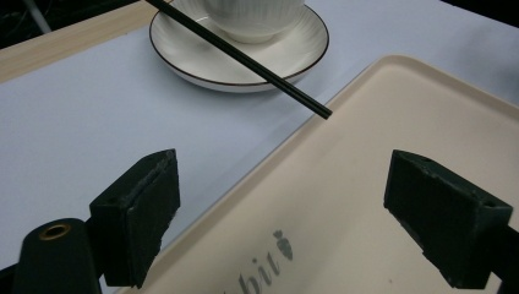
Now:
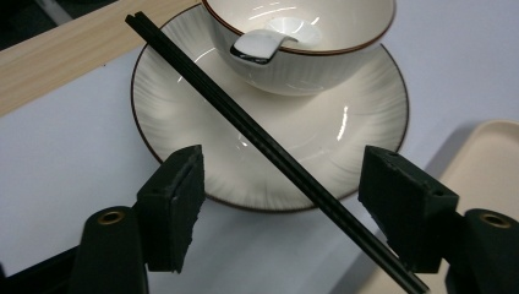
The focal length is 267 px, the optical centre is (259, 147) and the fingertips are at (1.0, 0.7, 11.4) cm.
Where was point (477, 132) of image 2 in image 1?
[377, 64]
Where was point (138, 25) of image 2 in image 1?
[152, 1]
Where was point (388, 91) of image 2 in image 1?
[318, 36]
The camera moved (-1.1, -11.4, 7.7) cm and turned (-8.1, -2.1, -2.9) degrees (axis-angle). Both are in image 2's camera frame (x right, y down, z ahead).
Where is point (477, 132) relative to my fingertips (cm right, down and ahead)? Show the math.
Match in image 1: (377, 64)
Lens distortion: small
Corrected for the turn = (377, 64) rotated by (8.1, 2.1, 2.9) degrees = (401, 25)
Shift in y = 25 − 132 = -107 px
Pixels from centre = 25 − 147 = -122 px
Depth = (focal length × move down − pixels from centre × move ahead) / shift = (267 × (-11.4) − (-122) × 7.7) / (-107) = (-3043.8 − (-939.4)) / (-107) = -2104.4 / (-107) = 19.7 cm
Right of the camera ≈ 16.3 cm
Down from the camera ≈ -1.1 cm
Offset = (right, down, depth) − fingertips = (16.3, -1.1, 19.7) − (1.0, 0.7, 11.4) = (15.3, -1.8, 8.3) cm
Is that point where the fingertips would close? no
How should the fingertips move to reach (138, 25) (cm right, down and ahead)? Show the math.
Match in image 1: (152, 1)
Lens distortion: small
Corrected for the turn = (152, 1) rotated by (8.1, 2.1, 2.9) degrees = (163, -56)
Shift in y = -56 − 25 = -81 px
Pixels from centre = -56 − 147 = -203 px
Depth = (focal length × move down − pixels from centre × move ahead) / shift = (267 × (-11.4) − (-203) × 7.7) / (-81) = (-3043.8 − (-1563.1)) / (-81) = -1480.7 / (-81) = 18.3 cm
Right of the camera ≈ -8.4 cm
Down from the camera ≈ -8.5 cm
Offset = (right, down, depth) − fingertips = (-8.4, -8.5, 18.3) − (1.0, 0.7, 11.4) = (-9.4, -9.2, 6.9) cm
Is that point where the fingertips would close? no
